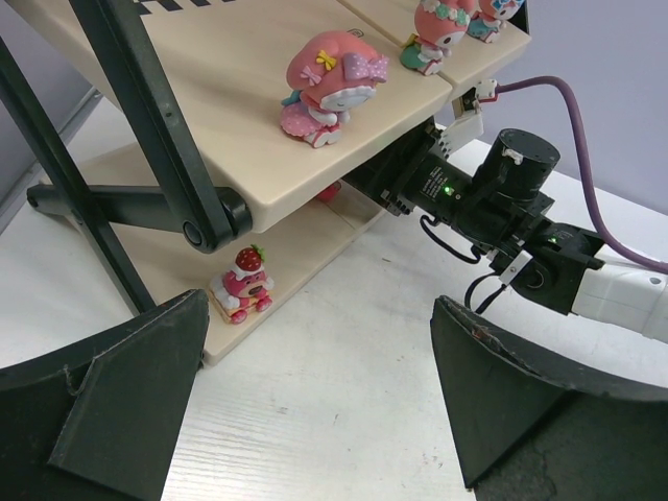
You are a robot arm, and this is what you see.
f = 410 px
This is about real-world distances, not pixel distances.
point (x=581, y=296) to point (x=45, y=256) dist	0.475m
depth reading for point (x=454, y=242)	0.589m
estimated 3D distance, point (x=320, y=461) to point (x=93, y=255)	0.286m
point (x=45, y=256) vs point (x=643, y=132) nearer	Point (x=45, y=256)
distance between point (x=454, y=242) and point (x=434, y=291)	0.103m
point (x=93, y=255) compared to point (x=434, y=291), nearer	Point (x=93, y=255)
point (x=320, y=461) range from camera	0.361m
